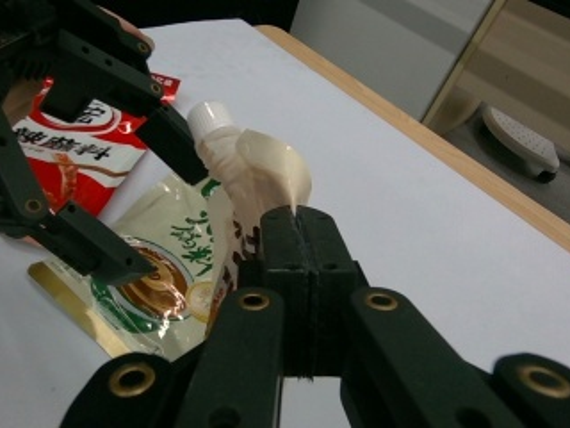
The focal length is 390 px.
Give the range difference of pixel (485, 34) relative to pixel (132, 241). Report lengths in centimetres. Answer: 102.4 cm farther.
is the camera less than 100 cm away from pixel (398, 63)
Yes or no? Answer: no
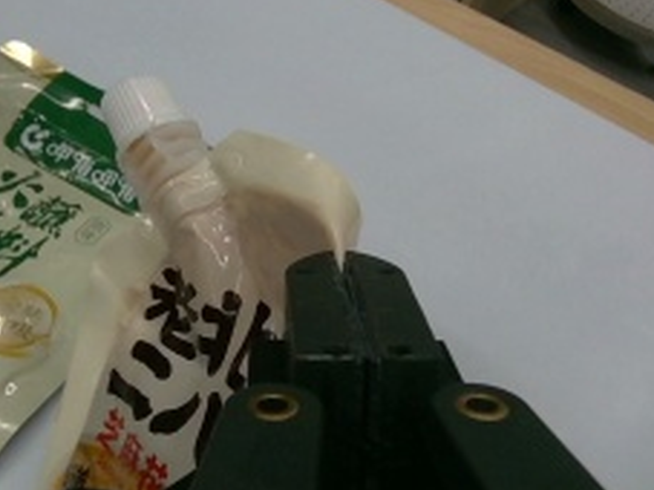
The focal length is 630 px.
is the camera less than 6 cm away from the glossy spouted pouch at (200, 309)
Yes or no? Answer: no
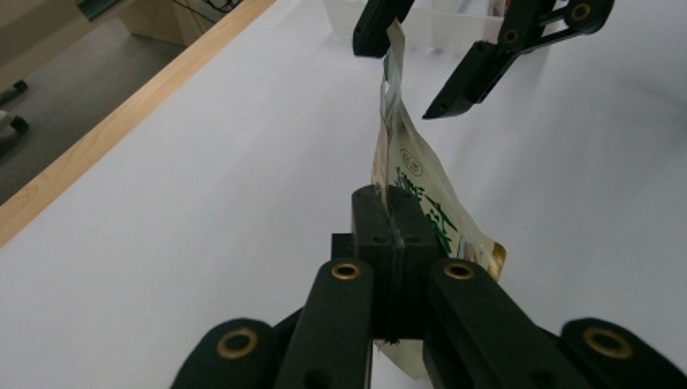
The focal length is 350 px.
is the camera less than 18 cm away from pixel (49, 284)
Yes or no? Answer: no
